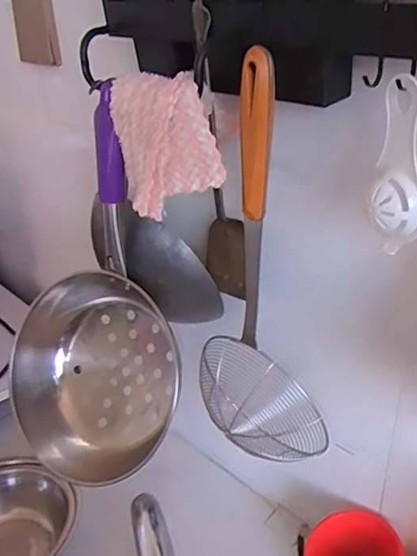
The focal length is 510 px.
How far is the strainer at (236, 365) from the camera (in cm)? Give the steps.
Endpoints: (247, 51), (306, 459)
Actual span ≈ 38.1 cm
Span in pixels = sqrt((306 - 247)^2 + (459 - 51)^2) = 412 px
Depth = focal length * actual span / span in pixels = 510 * 38.1 / 412 = 47.2 cm
